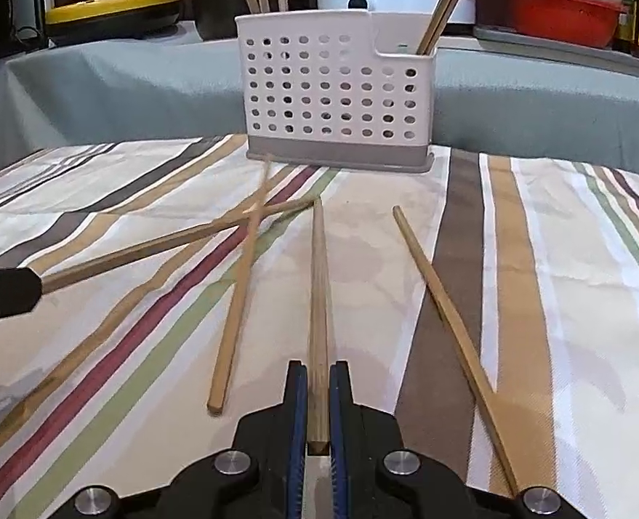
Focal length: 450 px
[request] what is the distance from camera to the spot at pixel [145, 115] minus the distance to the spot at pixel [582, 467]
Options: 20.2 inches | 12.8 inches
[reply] 20.2 inches
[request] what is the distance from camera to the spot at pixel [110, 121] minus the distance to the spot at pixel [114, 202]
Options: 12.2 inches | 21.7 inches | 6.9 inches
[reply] 12.2 inches
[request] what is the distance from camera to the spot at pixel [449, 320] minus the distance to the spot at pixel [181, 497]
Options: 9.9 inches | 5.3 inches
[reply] 5.3 inches
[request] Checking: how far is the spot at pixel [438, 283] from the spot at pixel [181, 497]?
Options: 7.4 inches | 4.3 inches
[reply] 7.4 inches
